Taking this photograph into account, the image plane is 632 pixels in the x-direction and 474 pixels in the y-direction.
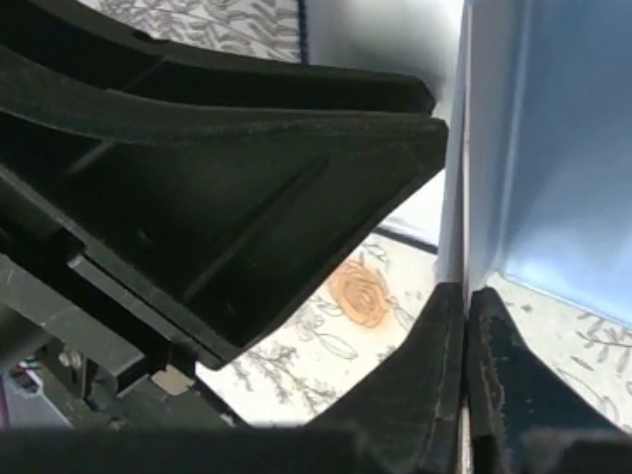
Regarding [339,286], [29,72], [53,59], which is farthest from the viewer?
[339,286]

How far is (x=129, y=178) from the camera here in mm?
182

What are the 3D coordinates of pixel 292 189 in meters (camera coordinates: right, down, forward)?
(-0.005, -0.012, 0.190)

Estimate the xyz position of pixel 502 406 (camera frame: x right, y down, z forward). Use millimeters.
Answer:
(21, 19, 83)

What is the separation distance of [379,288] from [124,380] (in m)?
0.109

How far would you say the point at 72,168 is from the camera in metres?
0.175

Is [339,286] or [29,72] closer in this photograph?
[29,72]

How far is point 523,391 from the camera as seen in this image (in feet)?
0.288

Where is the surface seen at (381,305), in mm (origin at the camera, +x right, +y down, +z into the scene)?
(25, 26, 281)

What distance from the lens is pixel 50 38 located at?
0.200 metres

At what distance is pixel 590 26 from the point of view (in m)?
0.179

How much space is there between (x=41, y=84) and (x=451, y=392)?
0.389 feet

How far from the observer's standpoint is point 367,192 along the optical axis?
7.68 inches

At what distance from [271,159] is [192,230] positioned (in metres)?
0.026

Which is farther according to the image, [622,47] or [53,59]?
[53,59]

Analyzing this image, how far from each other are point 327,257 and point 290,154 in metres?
0.030

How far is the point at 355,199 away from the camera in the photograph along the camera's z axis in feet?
0.641

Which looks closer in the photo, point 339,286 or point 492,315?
point 492,315

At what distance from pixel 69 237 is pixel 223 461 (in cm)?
15.8

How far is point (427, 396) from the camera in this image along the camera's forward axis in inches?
3.47

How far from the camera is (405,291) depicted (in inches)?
10.64

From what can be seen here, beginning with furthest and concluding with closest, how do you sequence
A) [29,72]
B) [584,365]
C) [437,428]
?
1. [584,365]
2. [29,72]
3. [437,428]

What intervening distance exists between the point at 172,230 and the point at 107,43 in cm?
5.3
